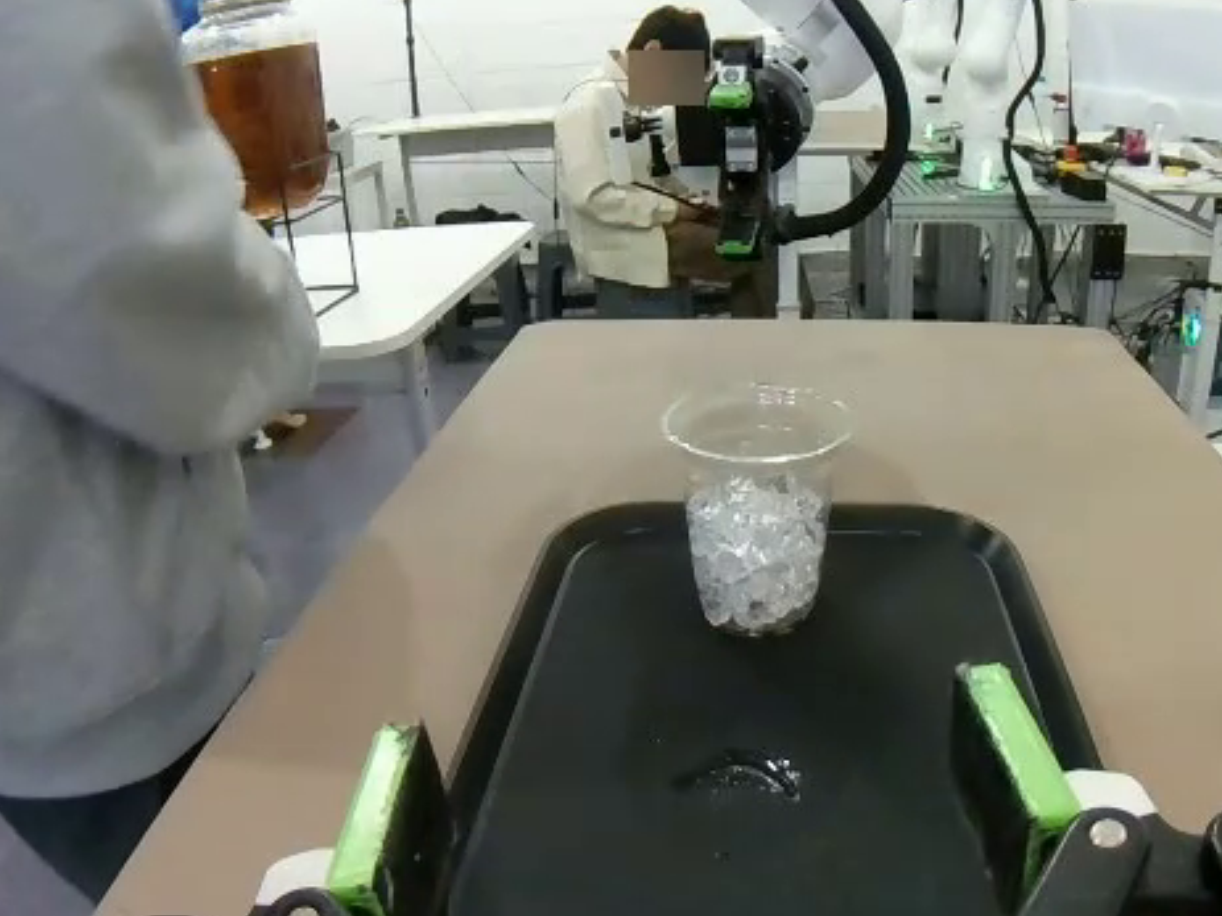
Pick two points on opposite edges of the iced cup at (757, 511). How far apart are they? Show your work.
True span ≈ 12.6 cm
Edges: (757, 386), (757, 634)
Apparent span = 634 − 386 = 248 px
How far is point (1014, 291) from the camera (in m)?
2.348
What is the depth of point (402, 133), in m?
3.332
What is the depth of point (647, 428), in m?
0.712
